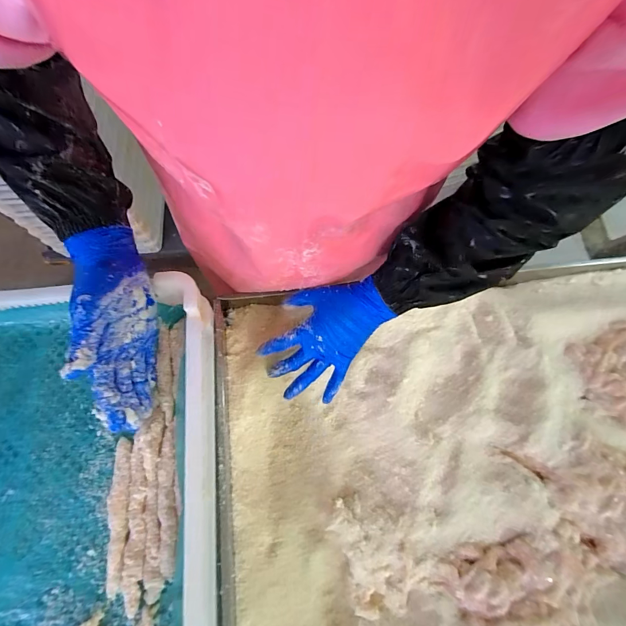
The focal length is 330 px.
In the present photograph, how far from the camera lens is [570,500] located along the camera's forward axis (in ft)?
1.42

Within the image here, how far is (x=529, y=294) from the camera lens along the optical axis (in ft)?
1.79

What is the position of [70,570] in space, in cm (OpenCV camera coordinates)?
(-23.5, 24.9, 32.1)

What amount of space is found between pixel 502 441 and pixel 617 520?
0.503ft

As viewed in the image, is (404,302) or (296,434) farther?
(296,434)

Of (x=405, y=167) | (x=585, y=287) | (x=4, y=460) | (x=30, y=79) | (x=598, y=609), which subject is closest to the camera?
(x=405, y=167)

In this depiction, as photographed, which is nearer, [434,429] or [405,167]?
[405,167]

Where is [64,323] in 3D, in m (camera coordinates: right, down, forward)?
(-0.302, 0.012, 0.403)

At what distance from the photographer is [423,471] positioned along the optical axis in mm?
447

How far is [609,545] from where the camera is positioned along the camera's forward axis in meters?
0.43

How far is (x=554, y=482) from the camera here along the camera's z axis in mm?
440

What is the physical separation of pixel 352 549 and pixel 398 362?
248mm

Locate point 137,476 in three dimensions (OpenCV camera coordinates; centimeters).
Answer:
(-18.3, 17.0, 34.5)

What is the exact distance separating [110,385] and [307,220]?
0.25 metres

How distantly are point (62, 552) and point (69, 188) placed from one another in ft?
1.15

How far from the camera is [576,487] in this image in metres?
0.43

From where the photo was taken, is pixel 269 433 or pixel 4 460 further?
pixel 269 433

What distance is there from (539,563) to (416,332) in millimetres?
319

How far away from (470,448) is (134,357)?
1.465 feet

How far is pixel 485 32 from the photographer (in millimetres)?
165

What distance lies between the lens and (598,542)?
17.04 inches

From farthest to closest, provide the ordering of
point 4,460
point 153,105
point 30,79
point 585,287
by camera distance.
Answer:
1. point 585,287
2. point 4,460
3. point 30,79
4. point 153,105

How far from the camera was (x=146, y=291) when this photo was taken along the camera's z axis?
1.168 feet
